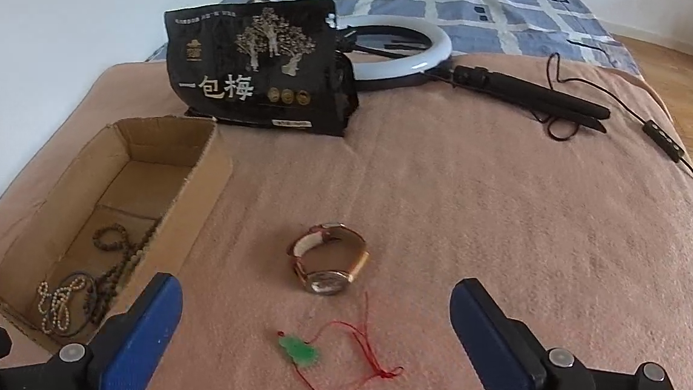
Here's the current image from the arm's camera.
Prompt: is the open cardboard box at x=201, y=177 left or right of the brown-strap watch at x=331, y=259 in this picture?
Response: left

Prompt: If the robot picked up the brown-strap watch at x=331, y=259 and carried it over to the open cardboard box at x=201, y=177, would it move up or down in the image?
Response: up

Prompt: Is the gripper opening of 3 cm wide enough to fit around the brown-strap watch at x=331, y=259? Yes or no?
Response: no

